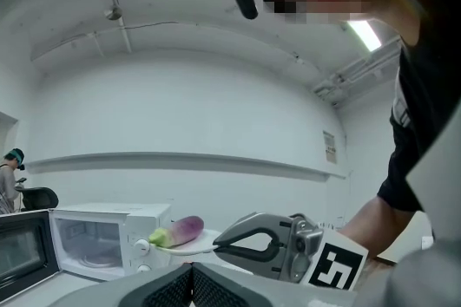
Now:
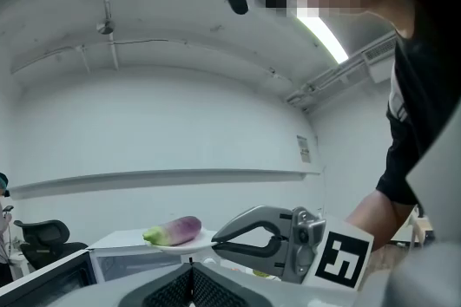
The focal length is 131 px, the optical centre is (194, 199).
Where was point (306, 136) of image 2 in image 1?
[334, 134]
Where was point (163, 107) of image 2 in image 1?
[173, 91]
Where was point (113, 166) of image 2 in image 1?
[118, 146]
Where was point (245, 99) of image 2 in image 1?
[265, 85]
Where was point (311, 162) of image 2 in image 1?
[337, 163]
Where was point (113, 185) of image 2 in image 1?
[118, 165]
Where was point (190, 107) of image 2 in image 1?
[202, 90]
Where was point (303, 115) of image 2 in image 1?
[332, 110]
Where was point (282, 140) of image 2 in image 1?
[305, 134]
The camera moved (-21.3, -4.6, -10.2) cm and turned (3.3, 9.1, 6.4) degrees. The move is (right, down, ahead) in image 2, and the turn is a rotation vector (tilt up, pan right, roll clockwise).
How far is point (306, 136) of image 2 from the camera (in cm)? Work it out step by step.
In image 1: (334, 134)
Lens distortion: too large to triangulate
Depth by eye ~ 215.6 cm
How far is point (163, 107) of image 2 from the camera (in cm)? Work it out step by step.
In image 1: (173, 91)
Lens distortion: too large to triangulate
Depth by eye ~ 138.4 cm
